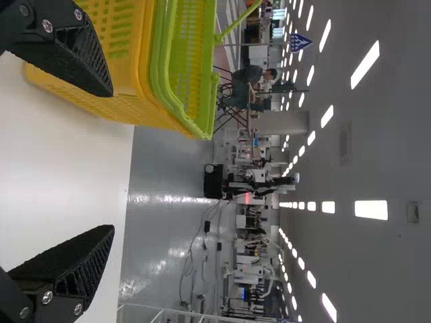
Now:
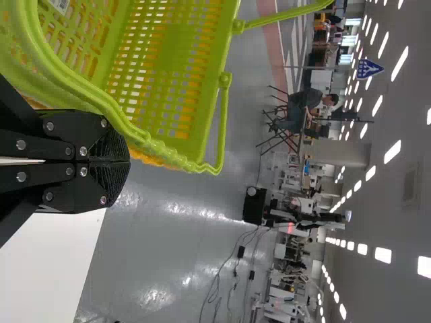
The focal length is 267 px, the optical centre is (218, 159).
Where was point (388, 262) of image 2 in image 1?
[333, 212]
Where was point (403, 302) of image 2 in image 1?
[346, 242]
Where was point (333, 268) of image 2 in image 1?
[289, 228]
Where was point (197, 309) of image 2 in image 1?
[176, 283]
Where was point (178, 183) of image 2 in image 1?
[143, 168]
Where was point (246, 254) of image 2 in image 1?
[211, 228]
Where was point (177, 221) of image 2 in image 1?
[148, 205]
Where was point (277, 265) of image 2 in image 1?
[240, 234]
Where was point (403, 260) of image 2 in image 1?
[344, 207]
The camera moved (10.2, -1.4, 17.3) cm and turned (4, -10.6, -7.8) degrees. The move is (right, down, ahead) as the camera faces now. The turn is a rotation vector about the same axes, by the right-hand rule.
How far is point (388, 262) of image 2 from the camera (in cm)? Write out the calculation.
Same point in image 1: (333, 212)
Lens distortion: small
Corrected for the turn = (333, 212) rotated by (-4, 10.6, 7.8) degrees = (389, 259)
Parallax in y = 259 - 262 = -3 px, too small to triangulate
Depth by eye ≈ 503.6 cm
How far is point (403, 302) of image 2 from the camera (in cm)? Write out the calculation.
Same point in image 1: (346, 242)
Lens distortion: small
Corrected for the turn = (346, 242) rotated by (-4, 10.6, 7.8) degrees = (402, 297)
Parallax in y = 297 - 302 = -5 px, too small to triangulate
Depth by eye ≈ 426.1 cm
